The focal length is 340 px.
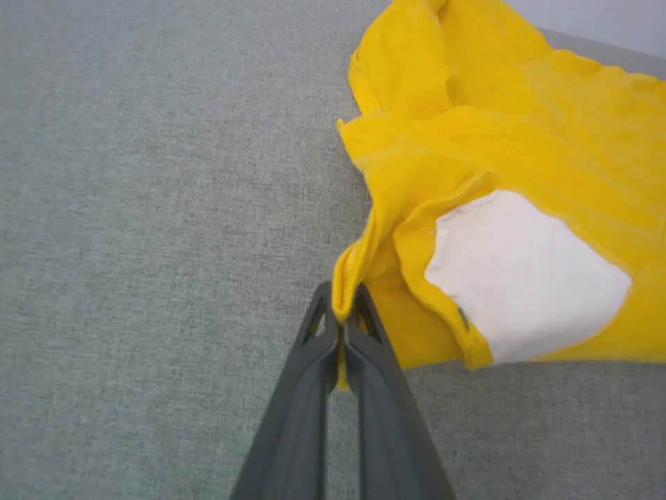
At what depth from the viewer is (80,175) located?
161mm

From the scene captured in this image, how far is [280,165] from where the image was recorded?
169 millimetres

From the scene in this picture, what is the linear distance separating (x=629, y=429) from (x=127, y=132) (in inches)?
10.31

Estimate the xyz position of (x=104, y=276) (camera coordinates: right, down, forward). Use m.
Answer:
(-0.092, 0.010, 0.142)

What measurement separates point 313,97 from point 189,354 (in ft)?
0.483

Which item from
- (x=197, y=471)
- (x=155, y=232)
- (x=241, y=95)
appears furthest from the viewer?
(x=241, y=95)

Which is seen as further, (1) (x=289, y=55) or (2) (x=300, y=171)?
(1) (x=289, y=55)

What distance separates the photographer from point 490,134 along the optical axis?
0.165 m

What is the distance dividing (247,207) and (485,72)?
0.171 meters

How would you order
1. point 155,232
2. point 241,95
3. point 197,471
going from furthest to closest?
point 241,95, point 155,232, point 197,471

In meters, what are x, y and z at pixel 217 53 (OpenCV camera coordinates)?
(-0.071, -0.121, 0.209)

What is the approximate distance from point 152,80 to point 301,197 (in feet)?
0.388

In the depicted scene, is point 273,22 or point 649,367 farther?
point 273,22

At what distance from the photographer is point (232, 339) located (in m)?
0.134

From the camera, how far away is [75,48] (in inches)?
8.13

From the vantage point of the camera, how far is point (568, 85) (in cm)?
20.3

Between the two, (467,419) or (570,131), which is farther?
(570,131)

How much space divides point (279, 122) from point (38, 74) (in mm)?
144

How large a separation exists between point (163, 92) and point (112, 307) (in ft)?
0.397

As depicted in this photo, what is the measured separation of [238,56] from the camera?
209mm

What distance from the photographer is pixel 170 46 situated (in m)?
0.210

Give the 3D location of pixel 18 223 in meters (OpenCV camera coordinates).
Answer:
(-0.136, -0.011, 0.150)

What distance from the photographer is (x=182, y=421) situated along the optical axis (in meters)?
0.124
